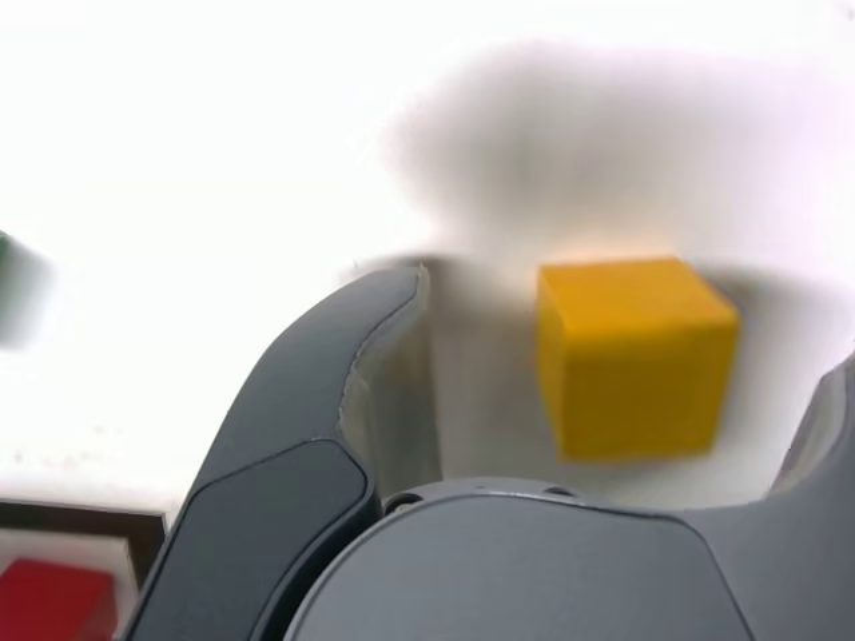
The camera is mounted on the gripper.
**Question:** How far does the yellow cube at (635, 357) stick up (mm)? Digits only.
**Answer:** 41

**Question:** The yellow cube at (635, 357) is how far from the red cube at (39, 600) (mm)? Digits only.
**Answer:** 243

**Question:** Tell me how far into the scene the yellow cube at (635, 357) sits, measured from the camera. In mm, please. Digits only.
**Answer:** 121

